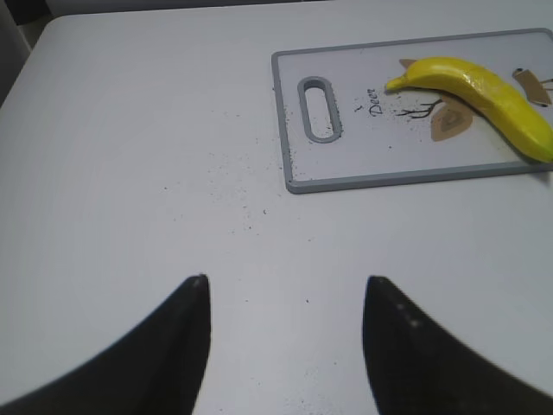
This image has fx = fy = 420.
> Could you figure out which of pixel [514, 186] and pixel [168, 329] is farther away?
Pixel [514, 186] is further away.
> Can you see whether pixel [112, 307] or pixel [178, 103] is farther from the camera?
Pixel [178, 103].
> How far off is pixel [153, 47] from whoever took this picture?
Pixel [153, 47] sits about 571 millimeters away.
